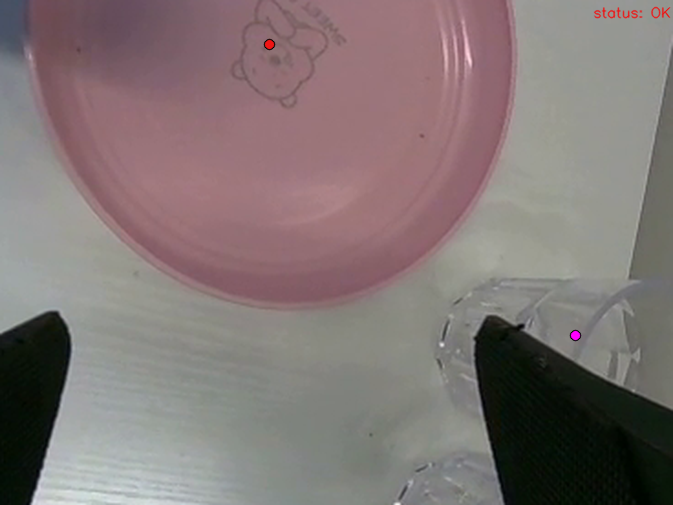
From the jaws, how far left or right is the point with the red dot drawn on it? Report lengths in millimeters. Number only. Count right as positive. -7
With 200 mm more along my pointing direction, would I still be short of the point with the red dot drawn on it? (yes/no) no
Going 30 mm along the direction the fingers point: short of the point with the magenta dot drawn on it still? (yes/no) yes
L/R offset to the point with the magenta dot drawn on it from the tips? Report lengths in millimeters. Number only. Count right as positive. 105
